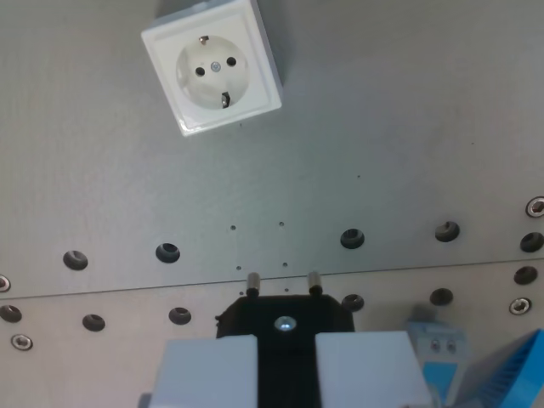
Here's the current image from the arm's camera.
> Any idea how far pixel <35, 349> is from pixel <473, 60>? (Unit: metres) No need to be exact.
0.40
> Depth reading at pixel <35, 349>? (Unit: metres) No need to be exact.
0.43
> Please estimate how far pixel <377, 150> lies from pixel <488, 24>. (Unit: metres) No need to be exact.
0.10
> Next, the distance between pixel <491, 54> and pixel <10, 380>. (Unit: metres) No need to be exact.
0.46
> Is it more than 0.1 m from the camera to pixel <491, 54>? (Y/N)
Y
> How far does pixel <10, 380> lie from the point of view of this shot? (Unit: metres) No need to be exact.
0.45
> Pixel <488, 24> — depth? (Unit: metres) No need to be exact.
0.32
> Please tell me the depth of pixel <377, 150> as seen from the camera. (Unit: metres) No need to be exact.
0.36
